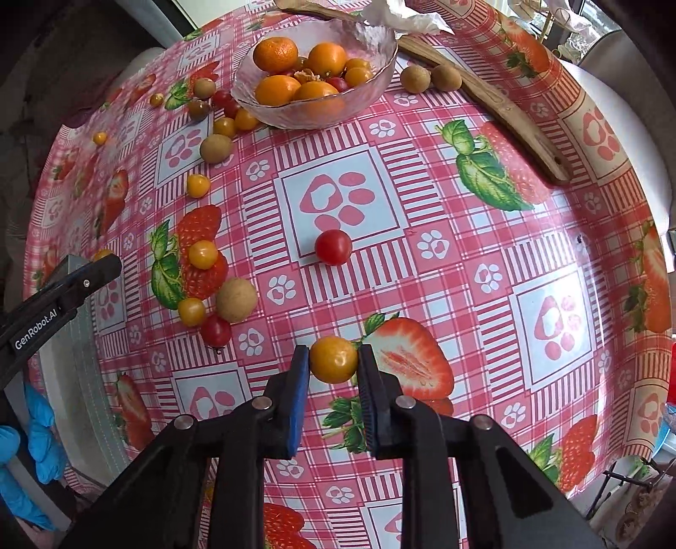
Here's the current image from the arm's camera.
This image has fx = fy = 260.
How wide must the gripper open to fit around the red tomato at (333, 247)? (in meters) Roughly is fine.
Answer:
Probably around 0.02 m.
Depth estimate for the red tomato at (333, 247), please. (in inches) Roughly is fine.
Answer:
6 in, roughly.
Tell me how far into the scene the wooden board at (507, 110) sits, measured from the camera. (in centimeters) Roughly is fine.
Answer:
The depth is 14 cm.
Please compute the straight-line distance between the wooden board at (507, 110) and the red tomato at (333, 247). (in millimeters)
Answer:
~186 mm
